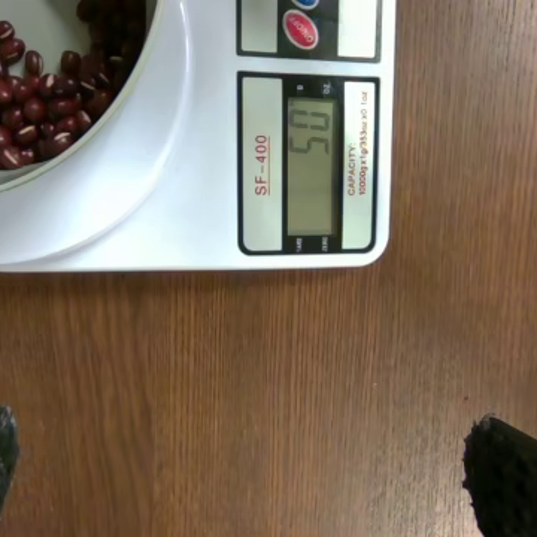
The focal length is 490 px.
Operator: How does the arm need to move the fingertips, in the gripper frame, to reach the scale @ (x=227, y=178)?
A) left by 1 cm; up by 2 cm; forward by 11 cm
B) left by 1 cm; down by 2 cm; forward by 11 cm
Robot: A
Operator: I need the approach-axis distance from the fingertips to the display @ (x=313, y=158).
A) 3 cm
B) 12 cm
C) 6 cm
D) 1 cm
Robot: B
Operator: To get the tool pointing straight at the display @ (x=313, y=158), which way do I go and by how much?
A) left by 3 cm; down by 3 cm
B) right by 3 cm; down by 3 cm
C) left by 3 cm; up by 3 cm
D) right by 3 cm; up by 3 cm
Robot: D
